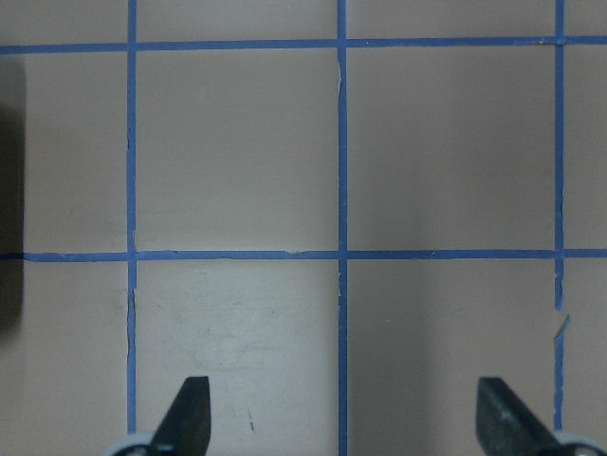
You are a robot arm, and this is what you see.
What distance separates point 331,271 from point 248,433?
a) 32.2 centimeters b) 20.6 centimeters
b
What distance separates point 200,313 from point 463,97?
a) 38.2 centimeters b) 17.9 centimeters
a
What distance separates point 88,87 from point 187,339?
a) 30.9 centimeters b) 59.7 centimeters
a
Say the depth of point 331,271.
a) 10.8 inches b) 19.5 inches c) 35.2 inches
b
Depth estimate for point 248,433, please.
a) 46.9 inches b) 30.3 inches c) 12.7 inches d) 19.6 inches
d
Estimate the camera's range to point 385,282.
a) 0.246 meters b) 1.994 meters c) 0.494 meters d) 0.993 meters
c
